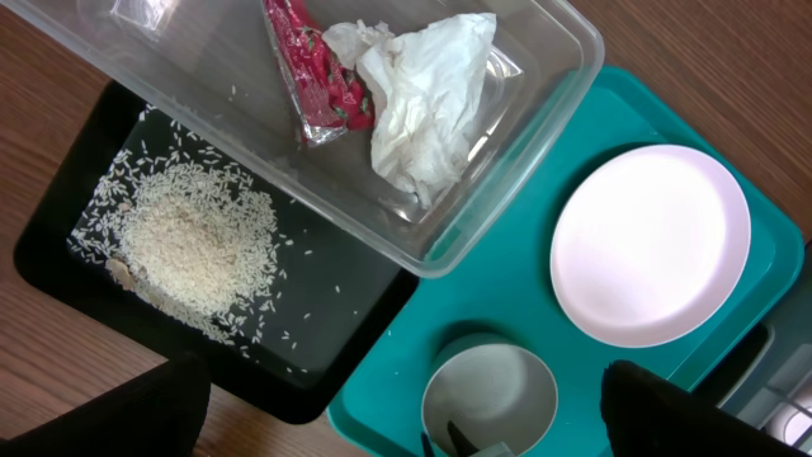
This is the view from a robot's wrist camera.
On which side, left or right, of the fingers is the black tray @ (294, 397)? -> left
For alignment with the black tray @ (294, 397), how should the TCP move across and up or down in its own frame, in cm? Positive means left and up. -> [10.6, -23.9]
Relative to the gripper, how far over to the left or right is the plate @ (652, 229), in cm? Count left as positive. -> -22.8
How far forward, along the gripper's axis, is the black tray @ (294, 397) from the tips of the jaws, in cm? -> 20.6
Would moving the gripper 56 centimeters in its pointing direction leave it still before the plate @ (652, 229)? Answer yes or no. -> no
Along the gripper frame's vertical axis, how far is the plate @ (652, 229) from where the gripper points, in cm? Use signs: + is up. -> -9.5
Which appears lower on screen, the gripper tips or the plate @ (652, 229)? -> the gripper tips
